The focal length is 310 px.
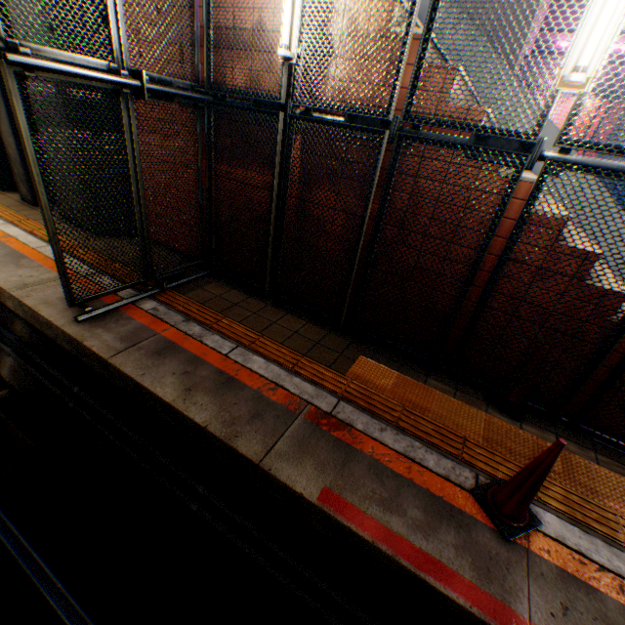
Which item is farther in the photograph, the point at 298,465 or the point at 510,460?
the point at 510,460

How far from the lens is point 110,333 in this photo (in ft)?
11.9

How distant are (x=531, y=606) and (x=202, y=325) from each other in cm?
386

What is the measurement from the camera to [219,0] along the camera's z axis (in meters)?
3.42

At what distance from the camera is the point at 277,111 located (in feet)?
12.1

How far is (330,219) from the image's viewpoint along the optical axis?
4039 mm

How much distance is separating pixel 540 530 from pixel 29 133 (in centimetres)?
549

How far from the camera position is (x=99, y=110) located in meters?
4.97

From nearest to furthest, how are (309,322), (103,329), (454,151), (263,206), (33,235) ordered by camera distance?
(454,151) → (103,329) → (263,206) → (309,322) → (33,235)

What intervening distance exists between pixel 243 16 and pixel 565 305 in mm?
4758

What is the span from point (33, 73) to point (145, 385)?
2824 millimetres

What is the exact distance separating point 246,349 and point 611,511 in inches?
146

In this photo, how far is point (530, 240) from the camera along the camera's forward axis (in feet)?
9.34

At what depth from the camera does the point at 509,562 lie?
2207 mm

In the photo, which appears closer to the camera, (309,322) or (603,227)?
(309,322)

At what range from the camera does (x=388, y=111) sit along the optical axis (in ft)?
9.92

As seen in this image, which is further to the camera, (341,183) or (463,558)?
(341,183)

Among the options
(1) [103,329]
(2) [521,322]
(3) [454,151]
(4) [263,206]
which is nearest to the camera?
(3) [454,151]

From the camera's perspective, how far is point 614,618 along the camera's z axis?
2.02 meters

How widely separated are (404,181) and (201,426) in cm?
324

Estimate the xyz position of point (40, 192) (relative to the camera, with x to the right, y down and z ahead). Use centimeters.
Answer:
(-268, -118, 308)

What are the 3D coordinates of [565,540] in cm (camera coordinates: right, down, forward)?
(194, 174, 239)

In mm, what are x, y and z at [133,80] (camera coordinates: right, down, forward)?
(-1852, -2398, 3230)
